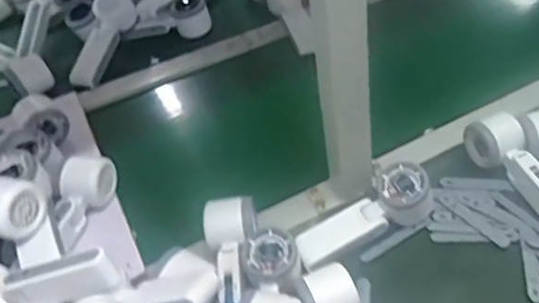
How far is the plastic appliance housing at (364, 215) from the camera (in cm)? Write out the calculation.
Edge pixels: (295, 241), (430, 184)
Actual span ≈ 16.5 cm
Span in the image = √((430 − 295)² + (241 − 184)²) = 147 px
Focal length ≈ 580 px
Depth = focal length × actual span / span in the image = 580 × 16.5 / 147 = 65.1 cm
